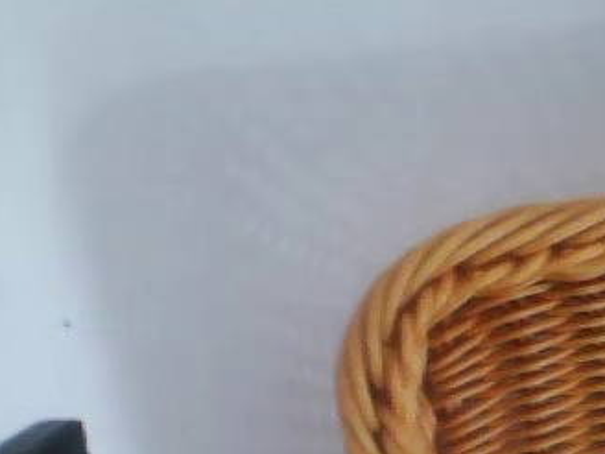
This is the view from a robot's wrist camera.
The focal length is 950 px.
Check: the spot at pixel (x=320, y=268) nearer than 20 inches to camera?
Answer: yep
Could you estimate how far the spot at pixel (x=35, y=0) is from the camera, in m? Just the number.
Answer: 0.274
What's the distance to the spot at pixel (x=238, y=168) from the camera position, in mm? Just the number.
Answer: 285
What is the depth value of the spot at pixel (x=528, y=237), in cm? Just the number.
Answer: 21.0
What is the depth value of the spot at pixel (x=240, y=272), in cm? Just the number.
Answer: 28.9
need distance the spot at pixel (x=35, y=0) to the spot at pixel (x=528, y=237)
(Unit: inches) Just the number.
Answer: 5.9
